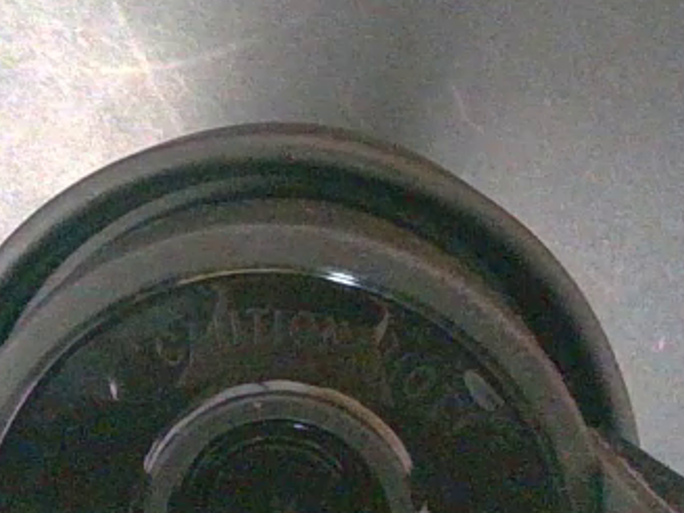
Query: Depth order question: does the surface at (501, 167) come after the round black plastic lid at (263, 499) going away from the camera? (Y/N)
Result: Y
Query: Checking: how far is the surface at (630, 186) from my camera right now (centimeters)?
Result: about 20.7cm
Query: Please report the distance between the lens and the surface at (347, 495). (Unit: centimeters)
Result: about 8.5cm
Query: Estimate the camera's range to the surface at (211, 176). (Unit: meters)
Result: about 0.092m
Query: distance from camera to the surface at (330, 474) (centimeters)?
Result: about 8.4cm
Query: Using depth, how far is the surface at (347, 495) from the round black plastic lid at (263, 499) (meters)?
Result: about 0.008m
